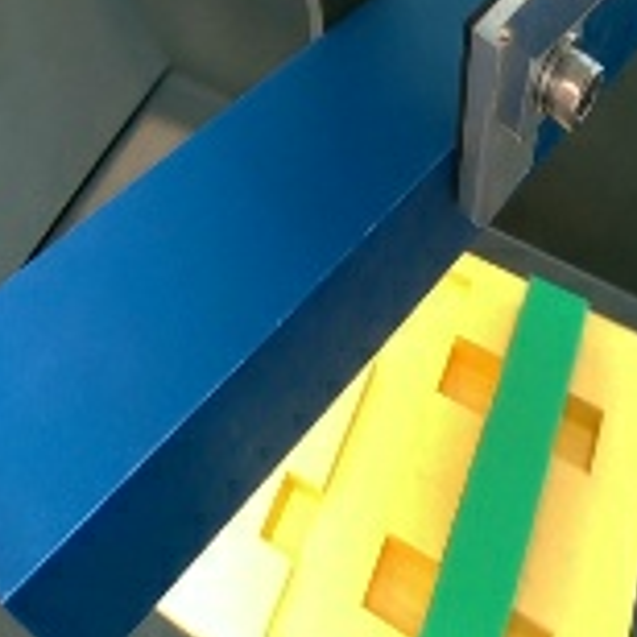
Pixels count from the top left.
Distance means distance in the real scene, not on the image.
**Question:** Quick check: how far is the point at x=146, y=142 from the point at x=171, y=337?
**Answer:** 47.2 centimeters.

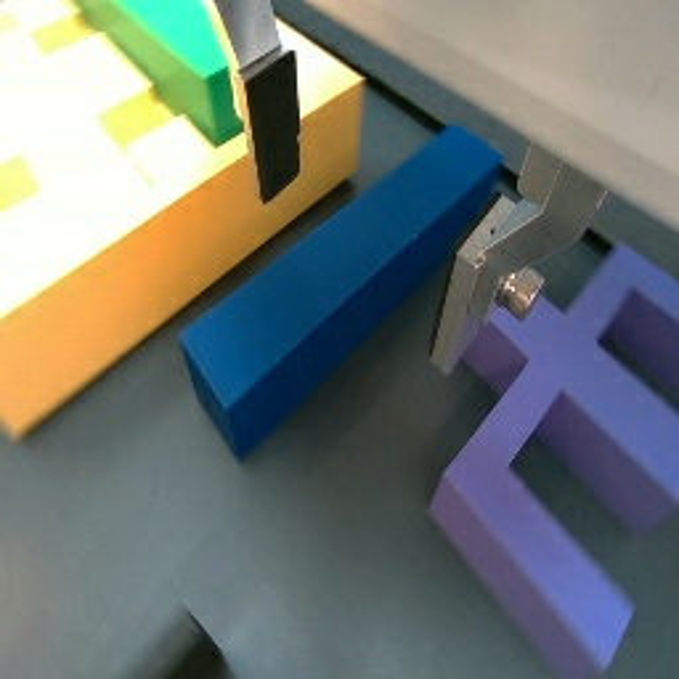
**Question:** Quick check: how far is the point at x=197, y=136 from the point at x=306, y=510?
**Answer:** 15.3 centimeters.

